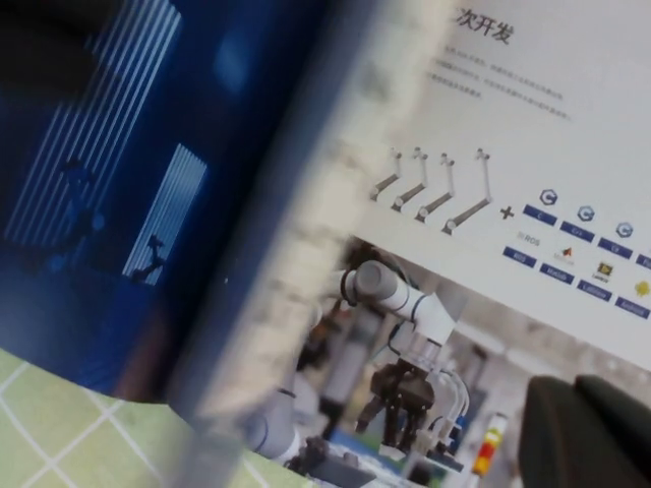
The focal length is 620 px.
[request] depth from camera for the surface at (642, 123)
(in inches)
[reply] It's 12.4 inches away.
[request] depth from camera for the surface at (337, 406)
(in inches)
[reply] It's 12.7 inches away.
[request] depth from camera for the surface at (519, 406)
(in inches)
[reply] It's 12.5 inches away.
